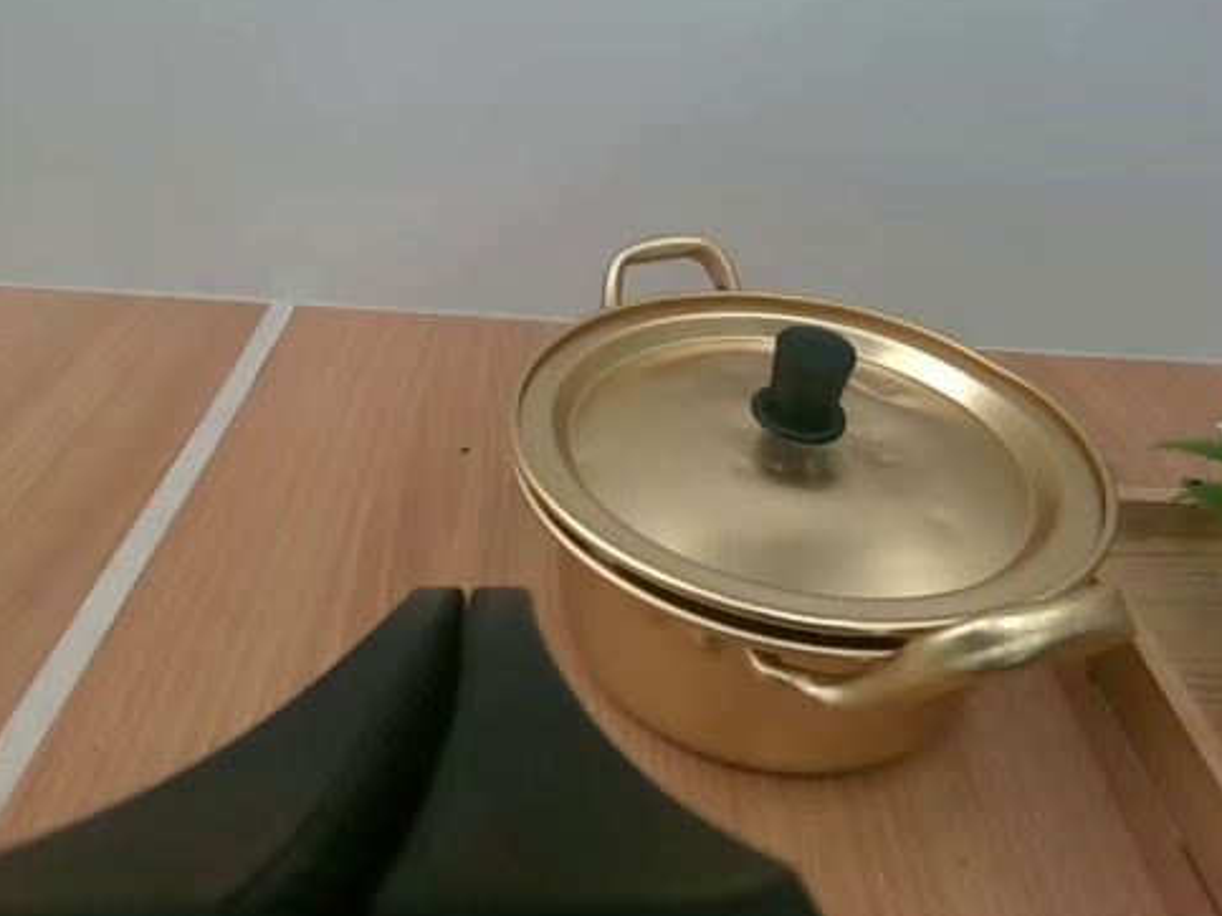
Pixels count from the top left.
Work out how far the wooden tray at pixel (1213, 697) is from the camera's viewpoint.
11.5 inches
Work out how far the pot at pixel (820, 519) is from the camera's viewpoint.
9.9 inches
Work out how far the gold lid at pixel (960, 499) is from the camera's viewpoint.
10.4 inches
What's the minimum gripper opening that fits around the pot at pixel (820, 519)?
6.2 inches
